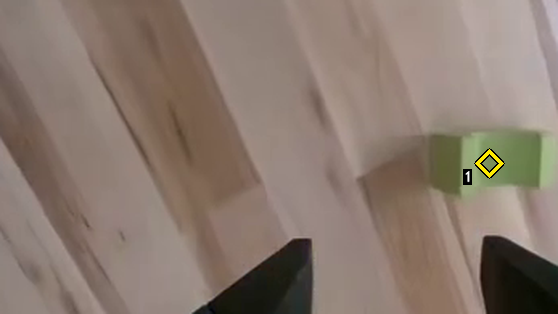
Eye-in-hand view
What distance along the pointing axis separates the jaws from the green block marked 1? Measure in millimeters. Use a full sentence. Counting only the direction the gripper points, the green block marked 1 is ahead of the jaw tips by 174 millimetres.
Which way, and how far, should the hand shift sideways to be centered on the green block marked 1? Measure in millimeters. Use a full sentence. With respect to the gripper tips, the lateral displacement of the green block marked 1 is 63 millimetres to the right.
